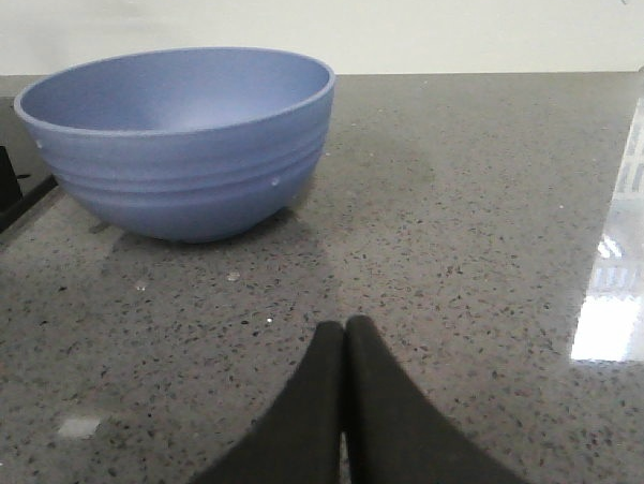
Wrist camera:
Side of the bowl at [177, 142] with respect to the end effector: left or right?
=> Left
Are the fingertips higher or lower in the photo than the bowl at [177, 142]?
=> Lower
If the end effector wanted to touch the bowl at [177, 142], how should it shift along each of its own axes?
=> 6.4 cm to the left; 2.7 cm up; 9.9 cm forward
